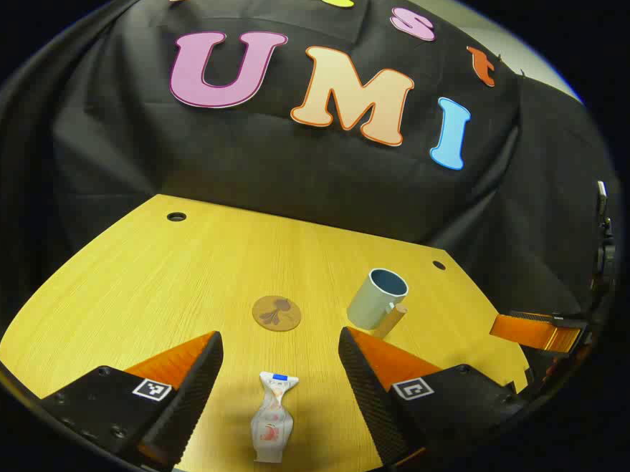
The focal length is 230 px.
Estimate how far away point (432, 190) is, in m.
0.627
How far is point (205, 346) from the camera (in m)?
0.116
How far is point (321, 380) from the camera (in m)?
0.253
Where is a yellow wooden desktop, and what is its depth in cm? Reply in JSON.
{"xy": [168, 283], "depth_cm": 35.7}
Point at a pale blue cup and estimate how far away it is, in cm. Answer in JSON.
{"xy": [377, 297], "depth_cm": 31.2}
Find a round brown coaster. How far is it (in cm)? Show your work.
Position in the image: (277, 312)
Edge pixels: (251, 314), (301, 314)
Size in pixels = 301 - 251 = 50 px
Physical size ~ 8.2 cm
Depth = focal length * physical size / size in pixels = 230 * 8.2 / 50 = 37.7 cm
